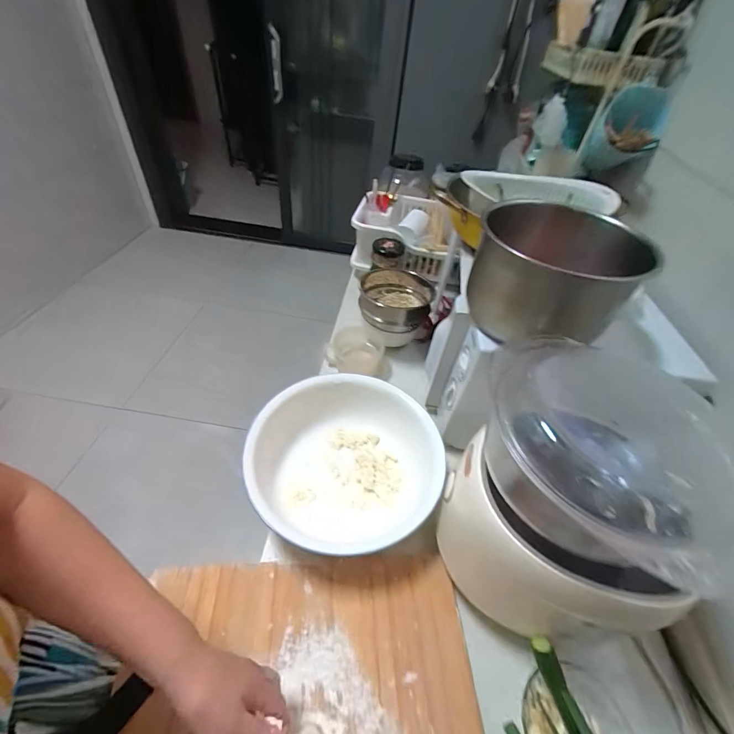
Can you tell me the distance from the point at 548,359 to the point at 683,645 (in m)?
0.47

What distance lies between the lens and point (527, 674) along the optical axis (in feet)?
1.38

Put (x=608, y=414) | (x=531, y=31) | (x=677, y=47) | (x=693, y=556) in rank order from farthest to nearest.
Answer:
(x=531, y=31), (x=677, y=47), (x=608, y=414), (x=693, y=556)

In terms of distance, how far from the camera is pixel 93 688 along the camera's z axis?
1.228 ft

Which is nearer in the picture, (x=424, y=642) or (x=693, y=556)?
(x=693, y=556)

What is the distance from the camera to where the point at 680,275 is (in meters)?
0.67

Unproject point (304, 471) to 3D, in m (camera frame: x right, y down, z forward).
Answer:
(-0.106, 0.177, 0.588)

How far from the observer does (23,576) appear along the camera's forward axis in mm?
260

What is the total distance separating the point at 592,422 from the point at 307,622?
16.28 inches

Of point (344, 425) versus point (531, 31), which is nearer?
point (344, 425)

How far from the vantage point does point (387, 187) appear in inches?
46.96

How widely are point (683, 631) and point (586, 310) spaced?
46.7 centimetres

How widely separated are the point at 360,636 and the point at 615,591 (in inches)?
11.62

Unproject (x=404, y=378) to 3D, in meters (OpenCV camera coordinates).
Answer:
(0.088, 0.028, 0.803)

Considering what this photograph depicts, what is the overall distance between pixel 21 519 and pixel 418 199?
3.637 ft

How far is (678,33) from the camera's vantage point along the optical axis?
2.070 ft

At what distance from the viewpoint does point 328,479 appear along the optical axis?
1.921ft

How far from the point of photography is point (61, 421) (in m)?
1.44

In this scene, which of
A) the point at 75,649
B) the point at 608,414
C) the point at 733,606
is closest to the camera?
the point at 608,414

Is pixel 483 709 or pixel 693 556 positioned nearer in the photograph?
pixel 693 556

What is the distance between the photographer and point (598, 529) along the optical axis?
265 mm

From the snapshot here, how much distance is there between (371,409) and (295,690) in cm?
38.3

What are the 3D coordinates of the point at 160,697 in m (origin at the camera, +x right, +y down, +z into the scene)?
(-0.233, 0.372, 0.390)
